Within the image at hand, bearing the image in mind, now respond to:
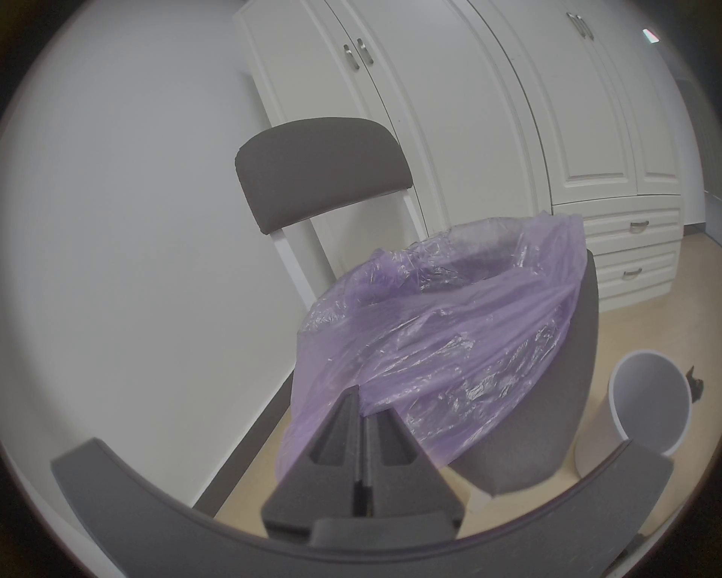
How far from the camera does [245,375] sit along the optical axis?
23.47 inches

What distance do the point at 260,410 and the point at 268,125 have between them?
3.548 ft

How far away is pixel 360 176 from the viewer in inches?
14.60

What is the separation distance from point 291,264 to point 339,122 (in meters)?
0.332

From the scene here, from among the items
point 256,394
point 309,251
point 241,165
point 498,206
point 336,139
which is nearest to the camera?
point 241,165

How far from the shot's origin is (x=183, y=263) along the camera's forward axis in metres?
0.469

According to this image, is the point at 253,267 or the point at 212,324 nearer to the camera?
the point at 212,324

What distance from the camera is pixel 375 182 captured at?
389mm

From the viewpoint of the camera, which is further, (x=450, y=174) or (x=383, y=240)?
(x=383, y=240)

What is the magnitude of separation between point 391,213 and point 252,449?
950mm

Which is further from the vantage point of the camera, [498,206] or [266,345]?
[266,345]

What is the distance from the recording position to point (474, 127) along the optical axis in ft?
1.262

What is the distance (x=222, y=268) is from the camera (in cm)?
58.5

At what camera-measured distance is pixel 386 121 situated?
455mm

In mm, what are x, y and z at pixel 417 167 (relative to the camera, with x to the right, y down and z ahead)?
(165, -355, 498)

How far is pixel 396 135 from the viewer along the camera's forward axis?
0.472m

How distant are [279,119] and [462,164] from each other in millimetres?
645

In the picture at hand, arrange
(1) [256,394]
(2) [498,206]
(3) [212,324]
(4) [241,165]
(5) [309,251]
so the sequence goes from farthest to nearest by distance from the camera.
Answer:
(5) [309,251] > (1) [256,394] > (3) [212,324] > (2) [498,206] > (4) [241,165]

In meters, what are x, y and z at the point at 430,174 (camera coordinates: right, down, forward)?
(0.202, -0.333, 0.496)

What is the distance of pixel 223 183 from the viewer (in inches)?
23.17

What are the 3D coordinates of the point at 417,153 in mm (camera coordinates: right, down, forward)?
(163, -390, 478)

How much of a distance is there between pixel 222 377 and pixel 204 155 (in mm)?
797

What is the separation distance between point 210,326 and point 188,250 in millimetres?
253
